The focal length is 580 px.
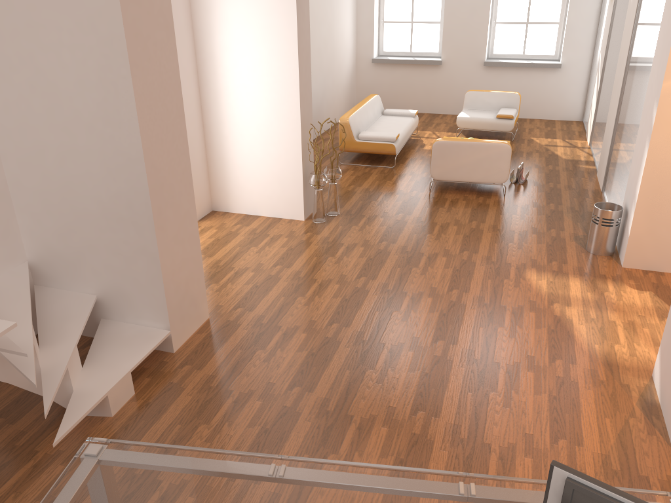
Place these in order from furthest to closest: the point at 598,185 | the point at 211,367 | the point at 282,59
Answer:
the point at 598,185 → the point at 282,59 → the point at 211,367

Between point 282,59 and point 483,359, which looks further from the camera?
point 282,59

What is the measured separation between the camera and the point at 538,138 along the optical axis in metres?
9.47

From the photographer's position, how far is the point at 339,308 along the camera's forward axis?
463cm

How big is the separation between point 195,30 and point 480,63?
647cm

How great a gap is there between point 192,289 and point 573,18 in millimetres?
8783

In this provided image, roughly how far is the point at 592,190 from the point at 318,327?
4.50 metres

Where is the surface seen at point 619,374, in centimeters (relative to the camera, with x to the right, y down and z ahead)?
(187, 81, 382)

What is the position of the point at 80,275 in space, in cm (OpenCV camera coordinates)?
(-179, 17, 407)

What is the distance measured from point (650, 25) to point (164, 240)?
15.9 feet

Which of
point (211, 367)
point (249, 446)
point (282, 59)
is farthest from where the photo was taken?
point (282, 59)

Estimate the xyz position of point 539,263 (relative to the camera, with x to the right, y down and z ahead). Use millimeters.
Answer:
(1868, 111, 5317)

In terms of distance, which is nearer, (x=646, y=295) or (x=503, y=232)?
(x=646, y=295)

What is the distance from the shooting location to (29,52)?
3444mm

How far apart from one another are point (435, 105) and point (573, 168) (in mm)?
3939

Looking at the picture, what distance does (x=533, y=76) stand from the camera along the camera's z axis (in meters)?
10.5

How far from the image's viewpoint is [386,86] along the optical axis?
1140cm

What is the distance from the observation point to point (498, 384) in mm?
3742

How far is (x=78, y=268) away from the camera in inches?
159

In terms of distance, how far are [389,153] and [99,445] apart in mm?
6369

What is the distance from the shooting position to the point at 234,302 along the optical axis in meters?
4.73

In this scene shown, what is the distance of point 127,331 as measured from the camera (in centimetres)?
402

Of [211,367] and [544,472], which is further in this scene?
[211,367]
